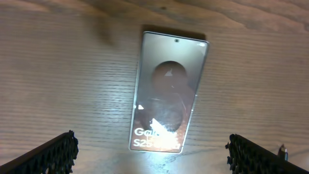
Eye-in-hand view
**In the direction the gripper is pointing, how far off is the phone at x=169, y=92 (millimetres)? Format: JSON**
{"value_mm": 107}

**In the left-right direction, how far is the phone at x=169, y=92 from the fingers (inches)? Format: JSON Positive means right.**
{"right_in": 0.7}

